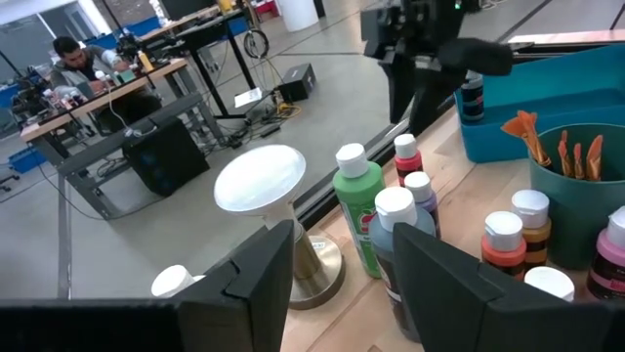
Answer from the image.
The side-to-side move that centers the gripper on the teal cup is 20.1 centimetres right.
The teal cup lies ahead of the gripper tips, along the gripper axis, by 13.0 centimetres.
